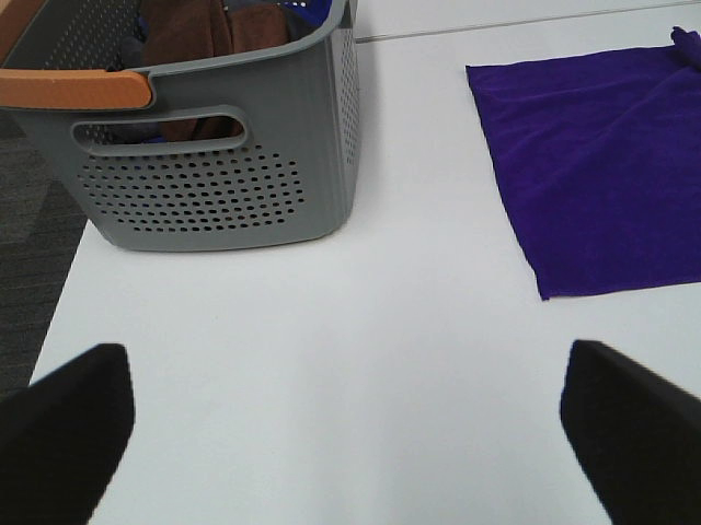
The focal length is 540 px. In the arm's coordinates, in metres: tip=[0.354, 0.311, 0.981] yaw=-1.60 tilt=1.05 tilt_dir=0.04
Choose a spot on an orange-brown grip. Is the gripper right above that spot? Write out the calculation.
Orange-brown grip: at (71, 89)
Spot straight below the gripper: below the image
Offset right in the image ~ -0.177 m
Offset up in the image ~ 0.231 m
Image right, in the arm's axes = (cos(yaw), sin(yaw)) = (cos(-1.60), sin(-1.60)) = (-0.029, -1.000)
Image up, in the arm's axes = (-sin(yaw), cos(yaw)) = (1.000, -0.029)
Move = offset right * image right + offset up * image up = -0.177 * (-0.029, -1.000) + 0.231 * (1.000, -0.029) = (0.236, 0.170) m
New position = tip + move = (0.354, 0.311) + (0.236, 0.170) = (0.590, 0.481) m
Distance to move = sqrt(0.236**2 + 0.170**2) = 0.291 m
Lined up (within 0.02 m)? 0.291 >= 0.02, so no
